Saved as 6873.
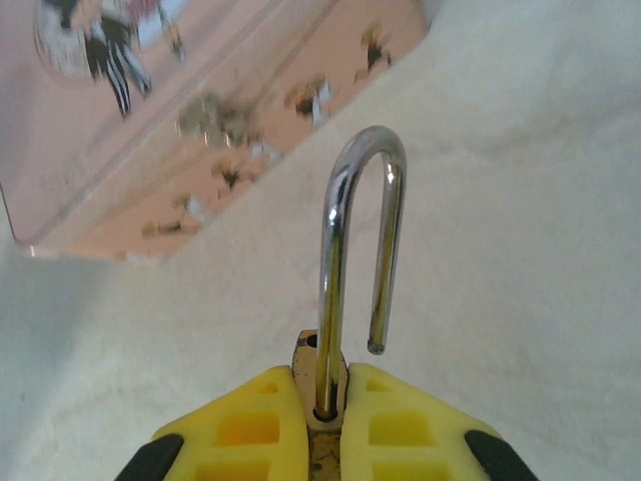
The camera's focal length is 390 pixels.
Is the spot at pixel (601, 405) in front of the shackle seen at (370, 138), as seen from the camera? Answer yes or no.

no

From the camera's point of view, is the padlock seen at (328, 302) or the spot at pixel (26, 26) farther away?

The spot at pixel (26, 26), I'd say.

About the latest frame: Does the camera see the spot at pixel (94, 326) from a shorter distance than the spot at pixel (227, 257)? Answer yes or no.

no

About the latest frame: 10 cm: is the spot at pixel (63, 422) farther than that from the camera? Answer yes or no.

yes

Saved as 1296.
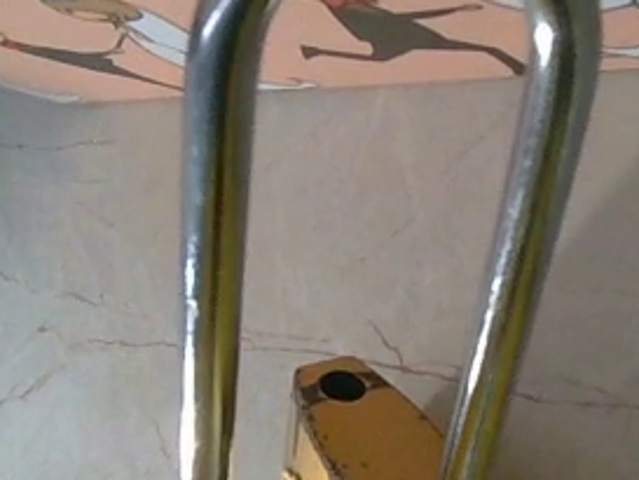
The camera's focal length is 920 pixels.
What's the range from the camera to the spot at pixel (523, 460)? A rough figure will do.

The depth is 10 cm.

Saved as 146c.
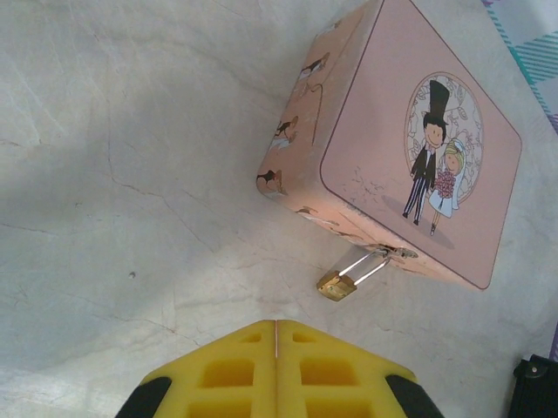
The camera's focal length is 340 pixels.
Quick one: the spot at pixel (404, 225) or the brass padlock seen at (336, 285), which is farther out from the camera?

The brass padlock seen at (336, 285), by depth.

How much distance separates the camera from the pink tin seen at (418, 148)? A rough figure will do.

About 28 cm from the camera.

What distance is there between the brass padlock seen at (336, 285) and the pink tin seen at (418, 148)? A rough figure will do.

It comes to 14 cm.

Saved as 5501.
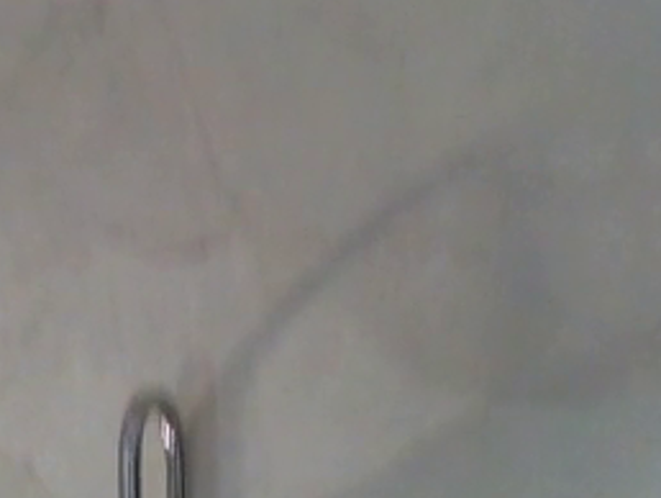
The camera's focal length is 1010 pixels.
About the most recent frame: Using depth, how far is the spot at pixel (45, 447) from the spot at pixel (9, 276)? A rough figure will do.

4 cm

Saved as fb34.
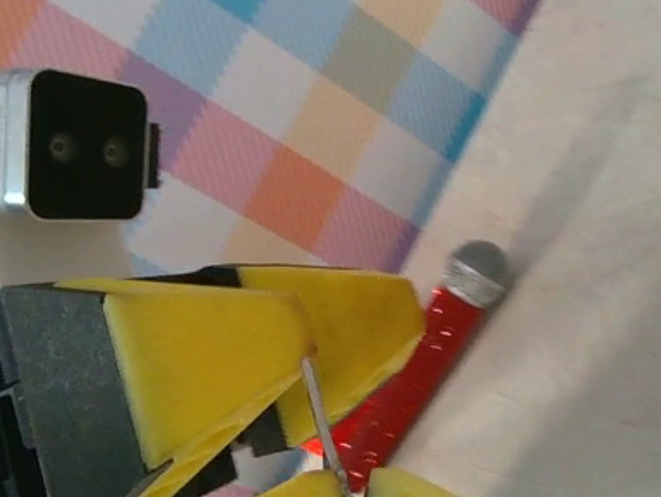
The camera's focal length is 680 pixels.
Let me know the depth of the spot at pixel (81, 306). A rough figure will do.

About 14 cm.

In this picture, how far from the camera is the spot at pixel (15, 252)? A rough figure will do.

Roughly 19 cm from the viewpoint.

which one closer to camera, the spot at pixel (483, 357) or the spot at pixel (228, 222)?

Pretty sure it's the spot at pixel (483, 357).

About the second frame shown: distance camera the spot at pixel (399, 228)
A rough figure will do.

I'd say 11 cm.

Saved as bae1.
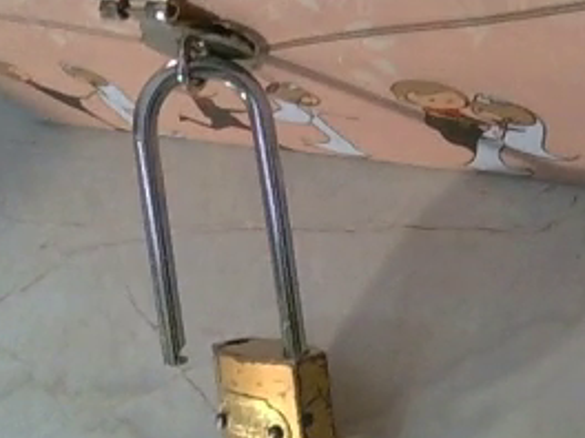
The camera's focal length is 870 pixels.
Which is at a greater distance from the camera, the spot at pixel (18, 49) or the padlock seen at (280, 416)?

The farther one is the spot at pixel (18, 49).

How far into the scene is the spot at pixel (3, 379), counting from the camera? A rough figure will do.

Somewhere near 23 cm.

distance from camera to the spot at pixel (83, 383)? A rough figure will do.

I'd estimate 21 cm.

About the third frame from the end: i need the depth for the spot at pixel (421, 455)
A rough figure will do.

Around 19 cm.

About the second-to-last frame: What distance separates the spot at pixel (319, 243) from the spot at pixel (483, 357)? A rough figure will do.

Looks like 28 cm.

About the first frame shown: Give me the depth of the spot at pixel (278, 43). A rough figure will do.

Close to 17 cm.

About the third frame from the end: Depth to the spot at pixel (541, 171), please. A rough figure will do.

It's 20 cm away.

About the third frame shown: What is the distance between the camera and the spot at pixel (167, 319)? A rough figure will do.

Around 26 cm.

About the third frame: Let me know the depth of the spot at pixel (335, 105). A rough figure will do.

Looks like 24 cm.

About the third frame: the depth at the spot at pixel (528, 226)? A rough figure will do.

Approximately 57 cm.

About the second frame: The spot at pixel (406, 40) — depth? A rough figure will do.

It's 10 cm away.

